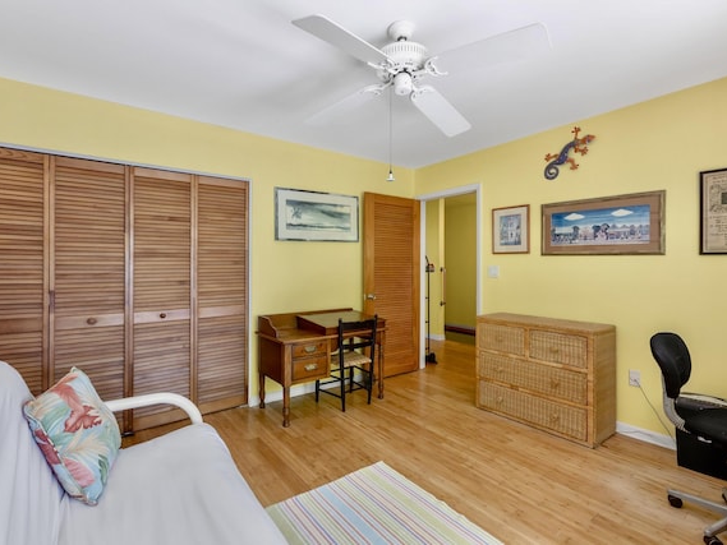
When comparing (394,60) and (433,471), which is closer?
(394,60)

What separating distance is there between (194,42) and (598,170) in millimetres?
2992

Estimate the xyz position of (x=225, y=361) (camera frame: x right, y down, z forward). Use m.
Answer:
(-1.24, 0.80, 3.23)

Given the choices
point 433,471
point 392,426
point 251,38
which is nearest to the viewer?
point 251,38

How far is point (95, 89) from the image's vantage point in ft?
8.24

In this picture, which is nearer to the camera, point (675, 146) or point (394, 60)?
point (394, 60)

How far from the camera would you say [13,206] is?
239 cm

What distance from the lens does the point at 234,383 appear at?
328 cm

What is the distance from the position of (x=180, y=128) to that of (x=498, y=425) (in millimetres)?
3572

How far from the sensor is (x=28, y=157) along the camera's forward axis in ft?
7.99

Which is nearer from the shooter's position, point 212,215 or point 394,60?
point 394,60

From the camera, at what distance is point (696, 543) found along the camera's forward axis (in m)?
1.69

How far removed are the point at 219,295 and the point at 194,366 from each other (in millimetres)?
631

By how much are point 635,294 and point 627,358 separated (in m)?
0.50

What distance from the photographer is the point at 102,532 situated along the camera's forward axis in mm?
1134

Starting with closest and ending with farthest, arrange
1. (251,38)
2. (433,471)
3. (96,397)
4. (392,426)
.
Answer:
(96,397) → (251,38) → (433,471) → (392,426)

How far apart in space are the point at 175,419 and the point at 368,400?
5.41ft

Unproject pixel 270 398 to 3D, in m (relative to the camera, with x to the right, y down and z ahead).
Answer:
(-0.90, 1.21, 3.47)

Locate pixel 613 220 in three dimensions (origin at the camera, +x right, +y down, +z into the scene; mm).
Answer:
(1956, -408, 2824)

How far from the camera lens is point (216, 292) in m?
3.17

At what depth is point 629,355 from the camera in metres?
2.76

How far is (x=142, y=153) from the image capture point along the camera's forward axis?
2.82 metres

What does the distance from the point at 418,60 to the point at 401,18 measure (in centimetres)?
20
